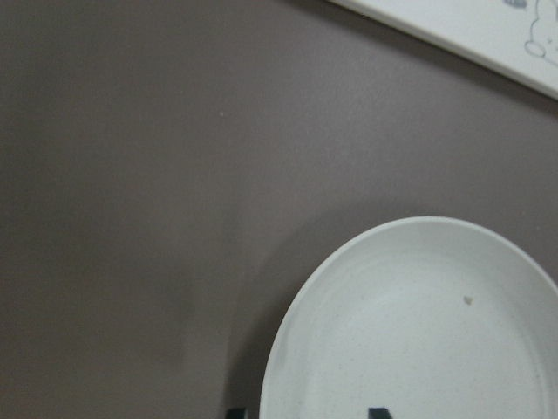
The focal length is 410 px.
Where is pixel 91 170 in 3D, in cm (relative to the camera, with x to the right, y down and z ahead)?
(-9.5, -2.1, 20.6)

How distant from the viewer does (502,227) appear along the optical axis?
26.6 cm

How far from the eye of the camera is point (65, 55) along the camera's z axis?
215 mm

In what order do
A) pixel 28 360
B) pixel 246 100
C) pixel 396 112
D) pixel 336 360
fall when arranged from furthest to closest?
pixel 396 112 → pixel 246 100 → pixel 336 360 → pixel 28 360

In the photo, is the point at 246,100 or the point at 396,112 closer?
the point at 246,100

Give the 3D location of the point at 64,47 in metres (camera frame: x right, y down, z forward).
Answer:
(-0.115, -0.088, 0.216)

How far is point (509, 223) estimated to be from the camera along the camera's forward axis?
26.8 centimetres

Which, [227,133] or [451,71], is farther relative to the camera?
[451,71]

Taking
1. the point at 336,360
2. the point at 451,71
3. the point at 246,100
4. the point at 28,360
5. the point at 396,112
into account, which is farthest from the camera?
the point at 451,71

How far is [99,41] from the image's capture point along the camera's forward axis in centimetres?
22.2

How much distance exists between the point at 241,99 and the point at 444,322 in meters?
0.176

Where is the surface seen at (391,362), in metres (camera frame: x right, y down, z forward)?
(0.061, 0.082, 0.222)

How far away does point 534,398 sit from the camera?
23.9 centimetres

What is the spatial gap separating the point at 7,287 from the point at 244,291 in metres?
0.110

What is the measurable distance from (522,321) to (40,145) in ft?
0.939

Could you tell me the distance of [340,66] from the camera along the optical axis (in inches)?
10.22

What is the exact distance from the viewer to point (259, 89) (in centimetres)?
24.1

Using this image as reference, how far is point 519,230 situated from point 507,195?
0.98 inches

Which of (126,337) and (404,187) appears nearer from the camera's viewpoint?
(126,337)

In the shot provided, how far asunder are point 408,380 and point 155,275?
0.482 feet

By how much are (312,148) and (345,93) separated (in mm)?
45

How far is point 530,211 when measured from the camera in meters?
0.275

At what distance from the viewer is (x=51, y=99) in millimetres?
209
